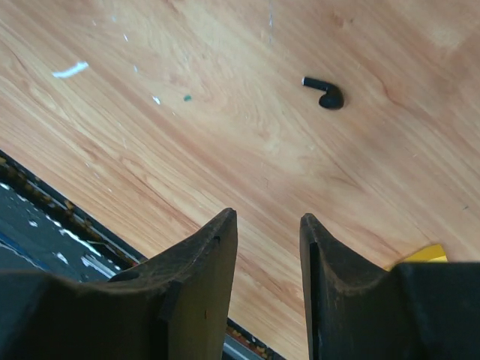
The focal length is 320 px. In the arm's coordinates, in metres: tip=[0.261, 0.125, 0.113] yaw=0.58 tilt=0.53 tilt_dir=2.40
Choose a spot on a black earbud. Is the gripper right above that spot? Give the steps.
Black earbud: at (331, 100)
Going straight down, the gripper lands at: (292, 155)
Gap right in the picture ≈ 0.026 m
Gap up in the picture ≈ 0.042 m
Picture right, in the arm's axes = (cos(yaw), sin(yaw)) = (cos(0.58), sin(0.58)) = (0.836, 0.548)
Picture up, in the arm's axes = (-sin(yaw), cos(yaw)) = (-0.548, 0.836)
Move = gap right × picture right + gap up × picture up = 0.026 × (0.836, 0.548) + 0.042 × (-0.548, 0.836) = (-0.001, 0.049) m
Target = tip + move = (0.261, 0.125) + (-0.001, 0.049) = (0.260, 0.174) m
Length of the move = √((-0.001)² + 0.049²) = 0.049 m
Lined up (within 0.02 m)? 0.049 ≥ 0.02, so no
